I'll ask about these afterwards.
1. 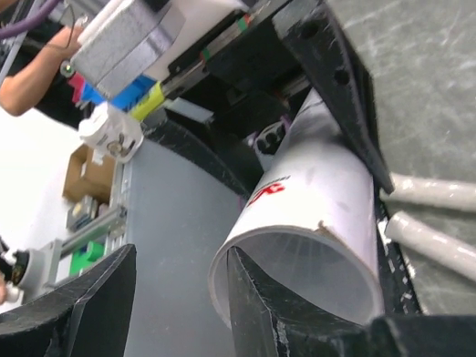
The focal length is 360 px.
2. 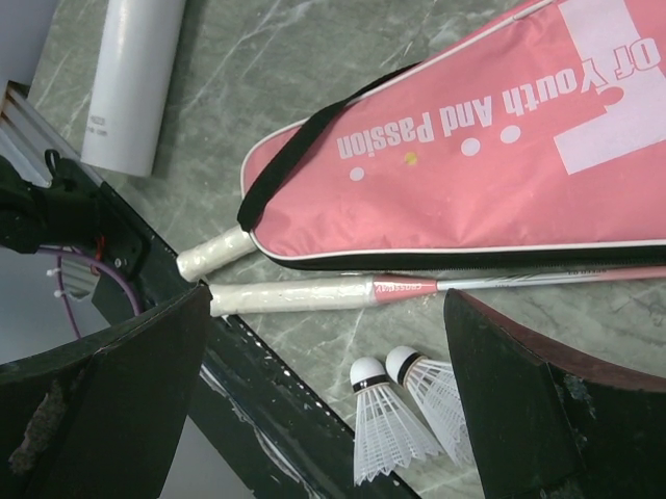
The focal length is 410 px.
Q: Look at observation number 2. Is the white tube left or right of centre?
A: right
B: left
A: B
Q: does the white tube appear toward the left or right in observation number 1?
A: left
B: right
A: B
